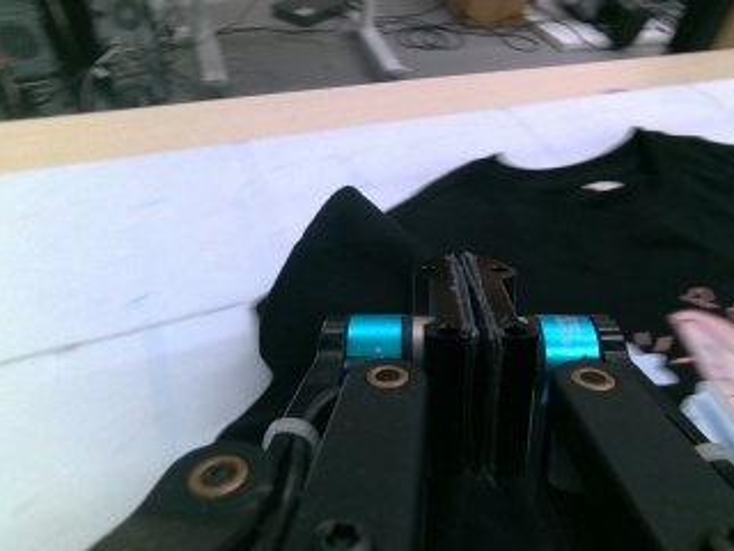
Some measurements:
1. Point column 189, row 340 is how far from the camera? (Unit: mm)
221
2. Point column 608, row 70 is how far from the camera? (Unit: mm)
449
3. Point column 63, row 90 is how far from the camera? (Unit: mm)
1321
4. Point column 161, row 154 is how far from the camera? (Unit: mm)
311
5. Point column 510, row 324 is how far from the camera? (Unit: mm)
82
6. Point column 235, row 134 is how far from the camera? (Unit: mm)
332
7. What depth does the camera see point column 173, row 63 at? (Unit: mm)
1663
